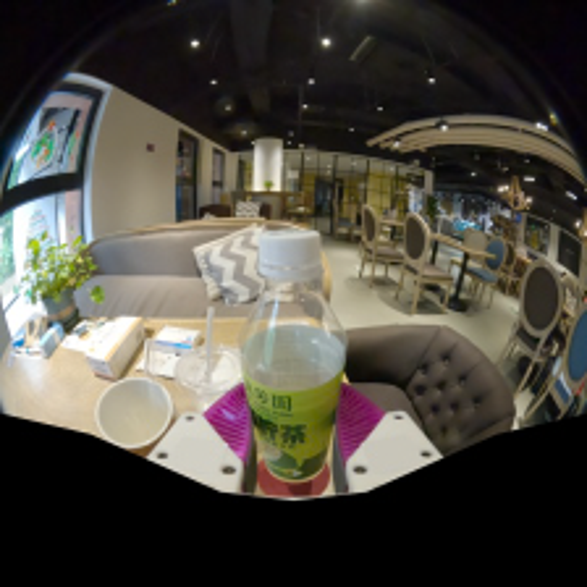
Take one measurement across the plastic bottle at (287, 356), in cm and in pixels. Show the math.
Real span ≈ 4.3 cm
Edge pixels: (242, 356), (344, 356)
Span in pixels = 344 − 242 = 102 px
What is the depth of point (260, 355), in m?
0.09
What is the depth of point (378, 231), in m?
2.55
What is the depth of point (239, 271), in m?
1.14
